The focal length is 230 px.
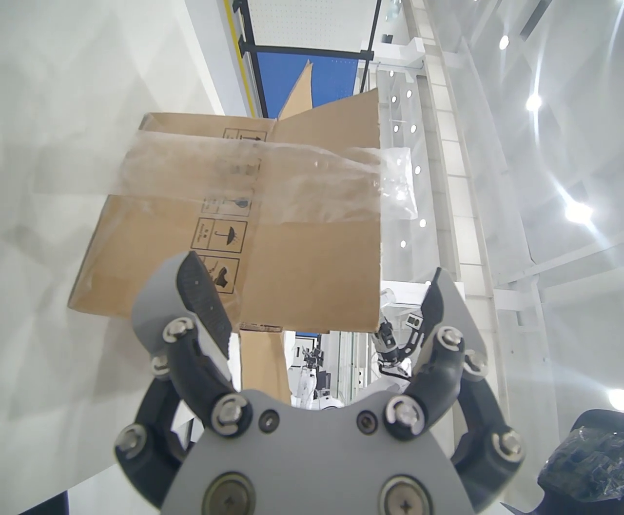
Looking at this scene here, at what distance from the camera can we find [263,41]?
1.918 metres

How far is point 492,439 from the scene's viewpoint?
0.200ft

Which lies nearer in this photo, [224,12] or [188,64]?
[188,64]

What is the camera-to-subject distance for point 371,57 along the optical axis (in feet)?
6.338

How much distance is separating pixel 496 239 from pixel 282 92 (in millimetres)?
5480

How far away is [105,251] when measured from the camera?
0.217 metres

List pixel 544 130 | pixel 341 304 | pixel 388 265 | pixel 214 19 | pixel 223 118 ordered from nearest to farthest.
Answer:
1. pixel 341 304
2. pixel 223 118
3. pixel 214 19
4. pixel 544 130
5. pixel 388 265

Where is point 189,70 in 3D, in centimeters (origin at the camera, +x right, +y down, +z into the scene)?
(-19.8, -28.6, 33.9)

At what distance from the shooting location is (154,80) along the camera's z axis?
0.894 ft

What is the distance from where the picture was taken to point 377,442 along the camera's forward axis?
0.181ft

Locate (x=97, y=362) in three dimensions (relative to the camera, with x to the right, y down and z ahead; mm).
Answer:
(-234, 111, 231)

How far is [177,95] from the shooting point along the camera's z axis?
319mm

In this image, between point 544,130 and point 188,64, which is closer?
point 188,64

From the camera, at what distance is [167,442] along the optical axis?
0.067 m

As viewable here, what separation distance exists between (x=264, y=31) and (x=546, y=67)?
17.499 feet

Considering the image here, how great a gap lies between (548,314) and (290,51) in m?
5.836

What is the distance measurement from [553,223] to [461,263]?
1846 millimetres

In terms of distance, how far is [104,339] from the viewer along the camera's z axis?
0.783ft

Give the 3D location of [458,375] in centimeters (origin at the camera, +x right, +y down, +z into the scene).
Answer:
(4.3, 3.7, 7.0)

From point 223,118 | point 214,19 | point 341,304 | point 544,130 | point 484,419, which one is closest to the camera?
point 484,419

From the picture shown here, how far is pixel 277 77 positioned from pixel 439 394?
279.6 centimetres

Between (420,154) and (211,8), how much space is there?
241.61 inches

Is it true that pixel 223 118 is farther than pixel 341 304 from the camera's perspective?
Yes
